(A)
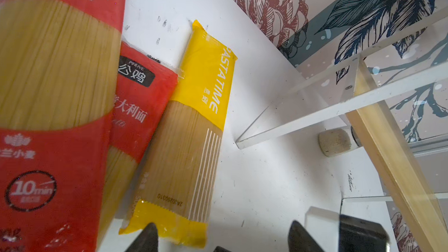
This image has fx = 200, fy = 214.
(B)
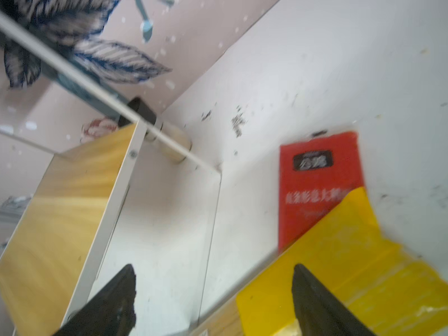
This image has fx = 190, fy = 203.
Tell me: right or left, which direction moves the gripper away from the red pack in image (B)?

Left

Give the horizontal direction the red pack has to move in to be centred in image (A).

Right

